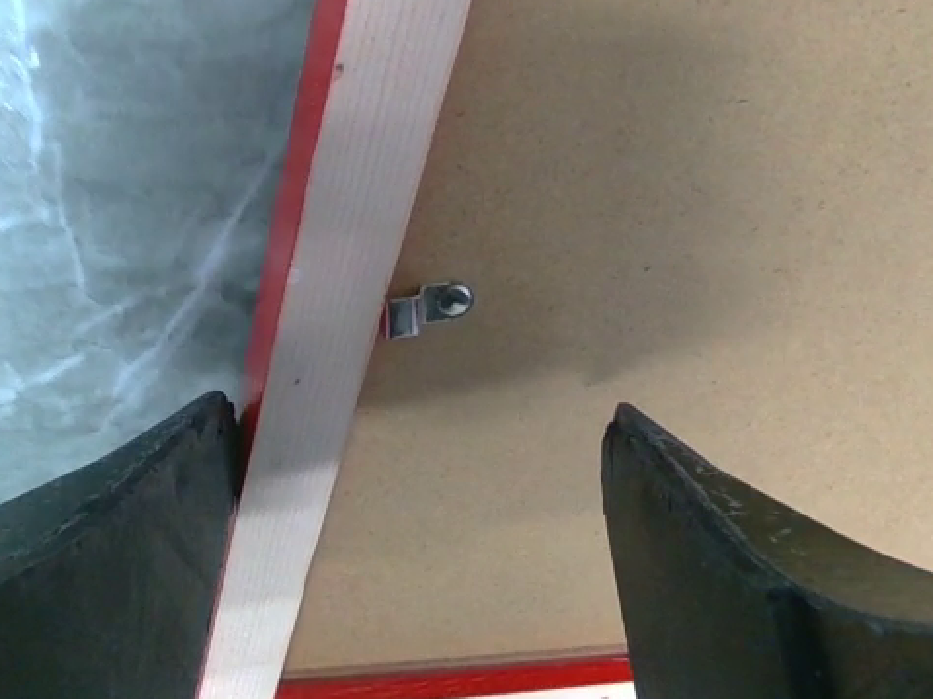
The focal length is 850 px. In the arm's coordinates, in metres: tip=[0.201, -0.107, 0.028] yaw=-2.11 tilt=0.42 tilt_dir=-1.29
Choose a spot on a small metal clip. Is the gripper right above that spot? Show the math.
Small metal clip: pixel (442, 301)
Spot straight below the gripper: (404, 361)
Gap right in the picture ≈ 0.007 m
Gap up in the picture ≈ 0.014 m
Picture right, in the arm's axes = (cos(yaw), sin(yaw)) = (cos(-2.11), sin(-2.11)) = (-0.513, -0.858)
Picture up, in the arm's axes = (-sin(yaw), cos(yaw)) = (0.858, -0.513)
Move = gap right * picture right + gap up * picture up = 0.007 * (-0.513, -0.858) + 0.014 * (0.858, -0.513) = (0.008, -0.013) m
Target = tip + move = (0.201, -0.107) + (0.008, -0.013) = (0.209, -0.120) m
Length of the move = sqrt(0.008^2 + (-0.013)^2) = 0.015 m
Lined up (within 0.02 m)? 0.015 < 0.02, so yes
